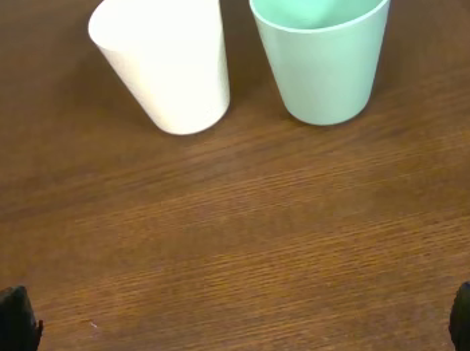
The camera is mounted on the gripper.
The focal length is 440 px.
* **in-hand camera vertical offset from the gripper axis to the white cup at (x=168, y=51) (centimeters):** 1.8 up
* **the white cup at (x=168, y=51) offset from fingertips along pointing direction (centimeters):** 16.5
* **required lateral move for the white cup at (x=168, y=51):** left
